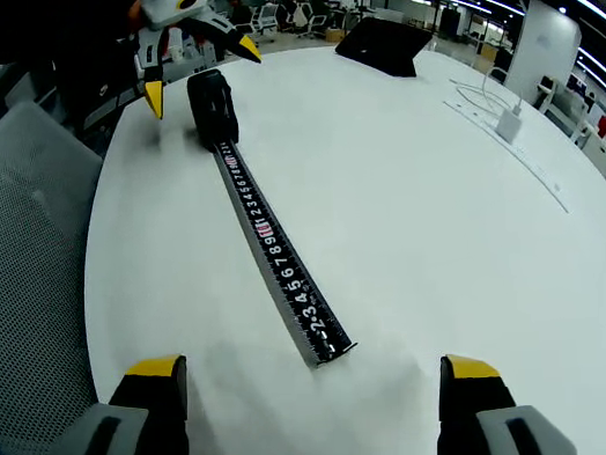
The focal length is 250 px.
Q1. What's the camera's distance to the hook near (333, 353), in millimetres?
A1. The distance between the lens and the hook near (333, 353) is 122 mm.

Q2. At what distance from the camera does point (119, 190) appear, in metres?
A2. The z-distance from the camera to point (119, 190) is 0.240 m.

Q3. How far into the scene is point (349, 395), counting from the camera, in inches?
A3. Point (349, 395) is at a depth of 4.6 in.

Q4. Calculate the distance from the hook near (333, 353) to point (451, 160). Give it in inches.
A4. The hook near (333, 353) and point (451, 160) are 9.9 in apart.

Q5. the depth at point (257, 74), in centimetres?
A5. Seen from the camera, point (257, 74) lies at a depth of 43.2 cm.

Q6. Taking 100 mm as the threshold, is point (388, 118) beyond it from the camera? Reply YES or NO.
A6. YES

